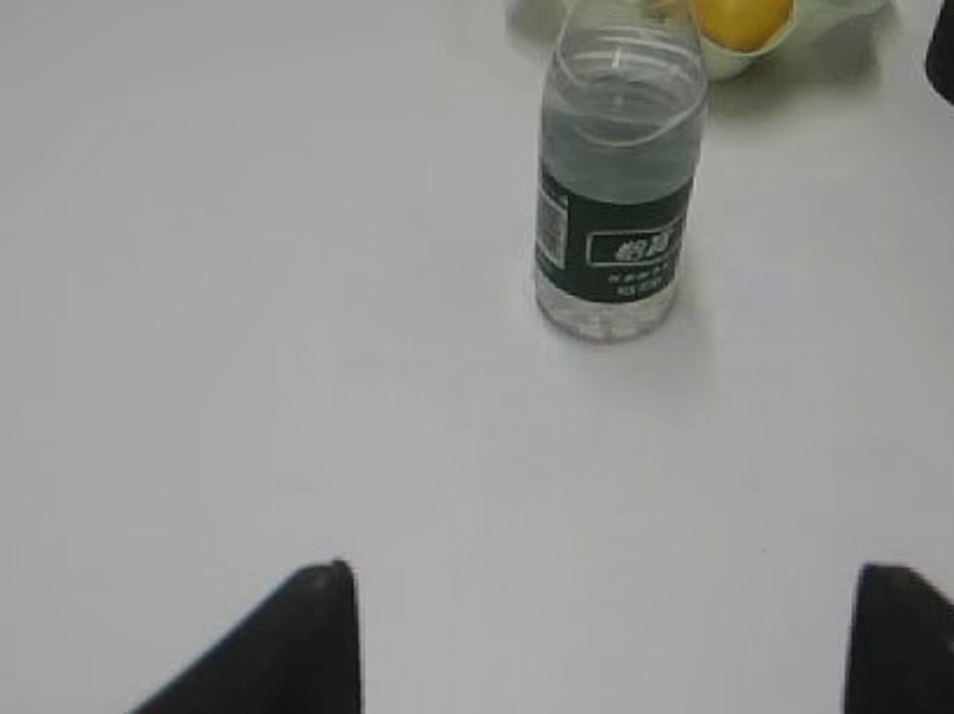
### With the wrist camera held in place, toward which side should the bottle be moved to centre it horizontally in the image?
Left

### which way vertically in the image should the gripper go to back away from the bottle, down or up?
Down

